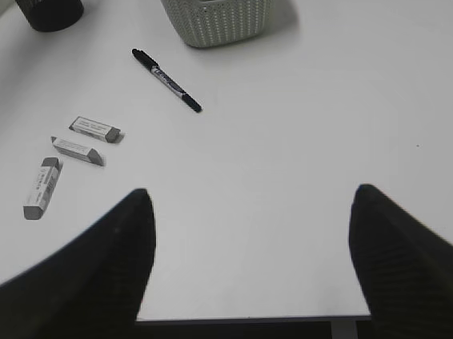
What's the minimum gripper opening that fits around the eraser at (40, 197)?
2.0 centimeters.
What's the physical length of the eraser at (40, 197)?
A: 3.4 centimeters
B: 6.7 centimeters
B
